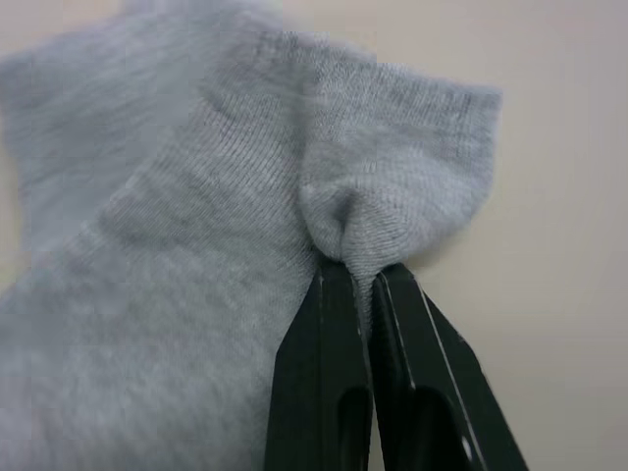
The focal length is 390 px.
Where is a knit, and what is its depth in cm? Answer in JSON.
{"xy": [196, 255], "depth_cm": 8.9}
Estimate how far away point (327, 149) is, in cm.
8.6
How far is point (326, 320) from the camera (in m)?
0.07
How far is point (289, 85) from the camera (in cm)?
9.0
